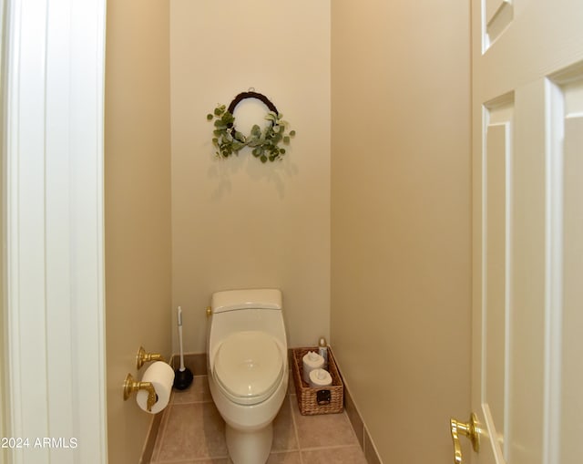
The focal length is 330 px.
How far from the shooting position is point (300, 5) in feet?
7.04

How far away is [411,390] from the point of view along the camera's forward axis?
45.4 inches

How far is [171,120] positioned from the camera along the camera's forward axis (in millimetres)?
2096

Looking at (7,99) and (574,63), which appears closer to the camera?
(574,63)

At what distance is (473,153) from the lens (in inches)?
23.5

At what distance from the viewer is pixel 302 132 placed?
7.23ft

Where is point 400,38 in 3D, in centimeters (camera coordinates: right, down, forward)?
(39, -70, 121)

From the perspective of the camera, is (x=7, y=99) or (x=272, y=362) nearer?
(x=7, y=99)

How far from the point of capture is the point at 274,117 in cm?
209

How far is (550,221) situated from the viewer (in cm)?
37

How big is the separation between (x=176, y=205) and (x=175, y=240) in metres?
0.22

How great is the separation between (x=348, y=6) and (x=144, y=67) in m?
1.12

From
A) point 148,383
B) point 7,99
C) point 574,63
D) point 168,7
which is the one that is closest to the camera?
point 574,63

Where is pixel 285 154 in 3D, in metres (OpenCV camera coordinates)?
(-0.04, -0.51, 2.19)

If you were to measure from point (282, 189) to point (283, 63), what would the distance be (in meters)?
0.81

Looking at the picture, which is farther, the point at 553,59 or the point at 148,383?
the point at 148,383

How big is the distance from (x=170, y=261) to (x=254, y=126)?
1007 millimetres

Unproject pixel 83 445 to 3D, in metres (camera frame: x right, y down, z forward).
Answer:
(-0.35, 0.36, 0.57)

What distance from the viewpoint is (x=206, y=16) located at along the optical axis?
6.82 ft

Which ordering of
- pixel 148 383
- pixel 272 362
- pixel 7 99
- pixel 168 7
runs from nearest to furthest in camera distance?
pixel 7 99 → pixel 148 383 → pixel 272 362 → pixel 168 7

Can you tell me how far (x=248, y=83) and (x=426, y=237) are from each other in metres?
1.61

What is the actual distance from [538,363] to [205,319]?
2.09m

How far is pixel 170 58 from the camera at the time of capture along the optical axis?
2.07 m
